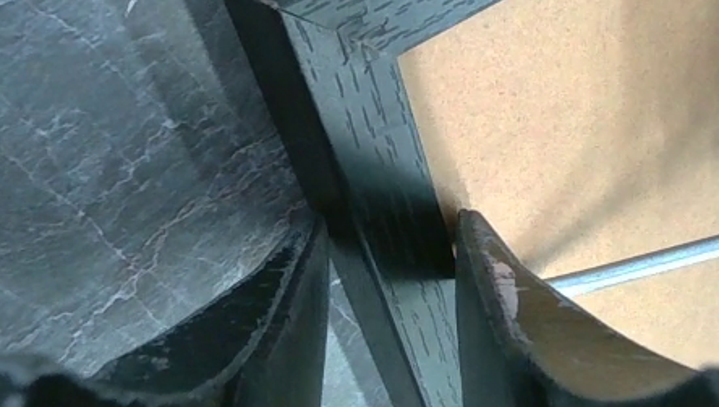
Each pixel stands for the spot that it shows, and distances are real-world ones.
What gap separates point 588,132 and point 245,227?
0.081m

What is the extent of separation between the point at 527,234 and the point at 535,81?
0.123 feet

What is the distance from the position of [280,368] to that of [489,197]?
0.279 feet

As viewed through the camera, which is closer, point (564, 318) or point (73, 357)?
point (564, 318)

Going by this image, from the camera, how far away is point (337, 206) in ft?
0.448

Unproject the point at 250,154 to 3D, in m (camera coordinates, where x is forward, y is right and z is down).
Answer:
(0.142, -0.022, -0.010)

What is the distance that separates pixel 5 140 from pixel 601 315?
0.495ft

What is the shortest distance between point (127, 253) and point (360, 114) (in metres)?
0.053

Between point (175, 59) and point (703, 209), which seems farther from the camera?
point (703, 209)

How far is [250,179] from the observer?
14.4cm

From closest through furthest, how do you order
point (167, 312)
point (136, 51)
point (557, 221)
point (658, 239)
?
point (136, 51) → point (167, 312) → point (557, 221) → point (658, 239)

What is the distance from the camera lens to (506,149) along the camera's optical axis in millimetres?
150

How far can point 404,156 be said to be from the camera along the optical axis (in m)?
0.133

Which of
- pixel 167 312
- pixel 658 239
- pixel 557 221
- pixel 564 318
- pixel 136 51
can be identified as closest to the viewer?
pixel 564 318

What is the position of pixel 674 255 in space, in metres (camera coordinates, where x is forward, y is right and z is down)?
(0.174, 0.080, 0.013)

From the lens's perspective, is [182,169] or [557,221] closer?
[182,169]

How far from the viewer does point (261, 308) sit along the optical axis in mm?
95

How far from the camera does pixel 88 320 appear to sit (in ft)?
0.457

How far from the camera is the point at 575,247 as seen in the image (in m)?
0.175

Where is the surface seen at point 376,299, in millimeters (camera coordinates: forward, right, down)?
(147, 4, 19)

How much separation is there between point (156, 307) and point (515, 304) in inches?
3.17

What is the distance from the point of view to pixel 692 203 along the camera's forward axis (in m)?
0.193

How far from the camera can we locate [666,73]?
16.6 centimetres
